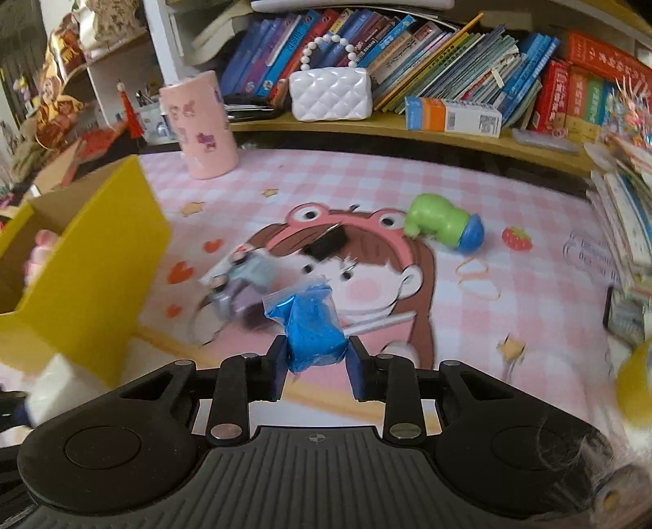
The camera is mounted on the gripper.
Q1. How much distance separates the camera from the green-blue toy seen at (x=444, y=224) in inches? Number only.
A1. 10.1

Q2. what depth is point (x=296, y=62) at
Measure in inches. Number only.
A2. 16.3

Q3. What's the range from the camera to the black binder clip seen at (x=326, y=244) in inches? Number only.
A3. 11.2

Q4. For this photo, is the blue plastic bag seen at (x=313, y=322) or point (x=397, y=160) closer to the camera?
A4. blue plastic bag seen at (x=313, y=322)

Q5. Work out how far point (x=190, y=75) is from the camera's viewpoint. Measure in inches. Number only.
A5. 17.9

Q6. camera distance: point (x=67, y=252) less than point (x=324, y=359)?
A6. nope

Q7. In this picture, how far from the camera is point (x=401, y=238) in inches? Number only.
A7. 11.6

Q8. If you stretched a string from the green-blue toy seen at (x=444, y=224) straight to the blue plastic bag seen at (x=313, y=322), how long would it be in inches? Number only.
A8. 7.2

